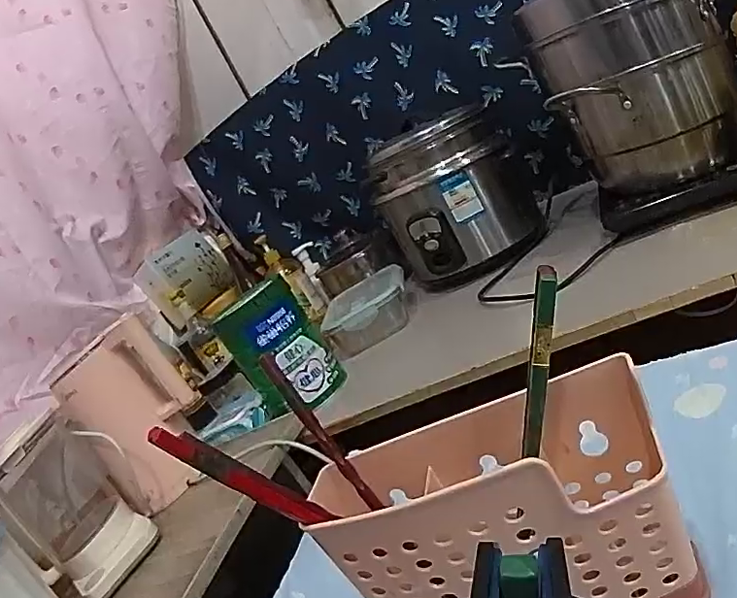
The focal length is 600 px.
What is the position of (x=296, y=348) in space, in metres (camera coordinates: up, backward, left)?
(-0.066, -0.840, 0.101)

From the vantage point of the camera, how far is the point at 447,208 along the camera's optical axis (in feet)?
3.032

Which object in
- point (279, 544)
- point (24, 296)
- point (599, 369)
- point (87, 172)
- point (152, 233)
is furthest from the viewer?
point (152, 233)

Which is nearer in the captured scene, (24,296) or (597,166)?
(597,166)

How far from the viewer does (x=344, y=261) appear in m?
1.193

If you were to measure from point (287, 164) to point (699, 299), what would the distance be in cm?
97.4

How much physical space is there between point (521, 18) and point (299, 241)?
2.588 feet

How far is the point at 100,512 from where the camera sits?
72.0 centimetres

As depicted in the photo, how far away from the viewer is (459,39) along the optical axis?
1.080 metres

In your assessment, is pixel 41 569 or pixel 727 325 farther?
pixel 41 569

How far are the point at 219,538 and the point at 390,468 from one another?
1.153ft

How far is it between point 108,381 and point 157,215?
61.1cm

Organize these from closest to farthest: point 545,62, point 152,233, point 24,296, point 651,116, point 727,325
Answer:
1. point 727,325
2. point 651,116
3. point 545,62
4. point 24,296
5. point 152,233

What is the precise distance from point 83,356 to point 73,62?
71.0cm

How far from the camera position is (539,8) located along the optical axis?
730mm

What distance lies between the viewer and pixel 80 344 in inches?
39.33

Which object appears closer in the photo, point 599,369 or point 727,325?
point 599,369

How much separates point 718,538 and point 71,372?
77.3 centimetres

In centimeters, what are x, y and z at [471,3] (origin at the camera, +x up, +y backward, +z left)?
(56.9, -104.2, -15.9)

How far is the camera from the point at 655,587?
0.263 m

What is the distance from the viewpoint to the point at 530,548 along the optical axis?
263 mm

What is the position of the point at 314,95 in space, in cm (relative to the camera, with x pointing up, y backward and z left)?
(42.9, -122.5, 13.1)

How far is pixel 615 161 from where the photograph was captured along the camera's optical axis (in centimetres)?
76.5
